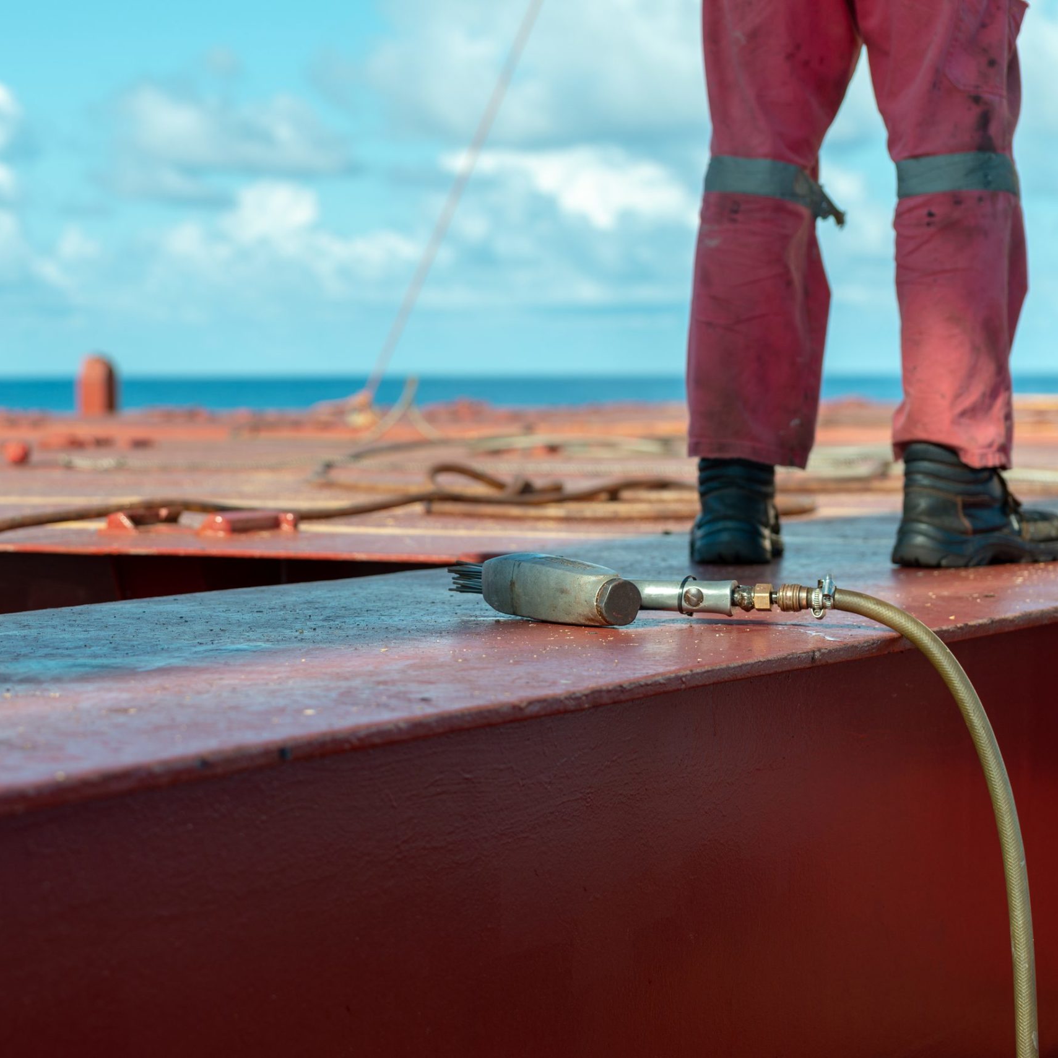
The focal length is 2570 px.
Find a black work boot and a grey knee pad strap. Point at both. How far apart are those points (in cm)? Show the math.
Black work boot: pixel (969, 517), depth ~ 328.6 cm
Grey knee pad strap: pixel (769, 182), depth ~ 345.4 cm
Gap in the image plane ~ 50.5 cm
Depth gap = 345.4 - 328.6 = 16.8 cm
Straight-line distance = sqrt(gap in the image plane**2 + depth gap**2) = sqrt(50.5**2 + 16.8**2) = 53.2 cm
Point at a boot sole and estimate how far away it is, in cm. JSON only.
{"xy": [971, 548], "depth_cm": 326.2}
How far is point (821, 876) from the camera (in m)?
2.697
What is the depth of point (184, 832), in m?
2.165
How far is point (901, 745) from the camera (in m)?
2.784
